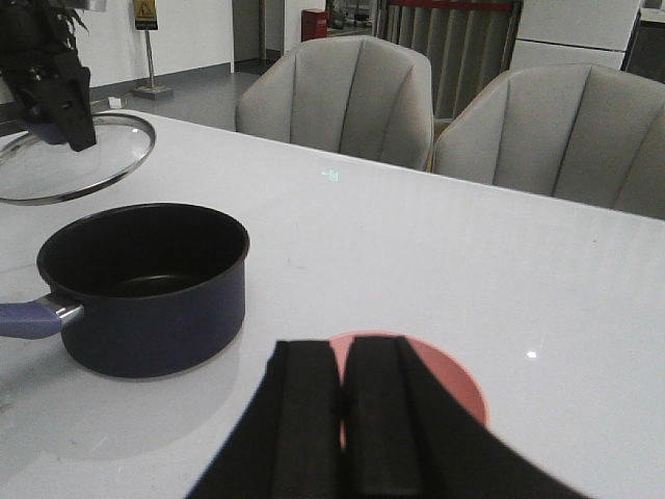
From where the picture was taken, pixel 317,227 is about 69 centimeters away.
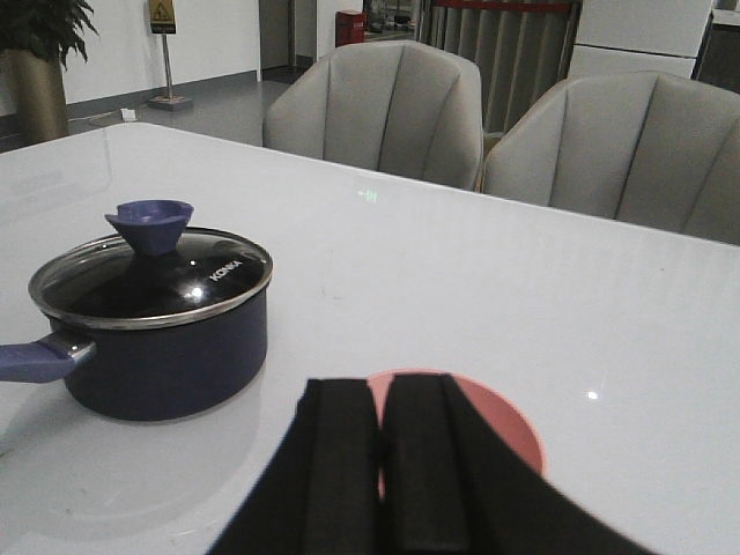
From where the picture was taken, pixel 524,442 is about 37 centimeters away.
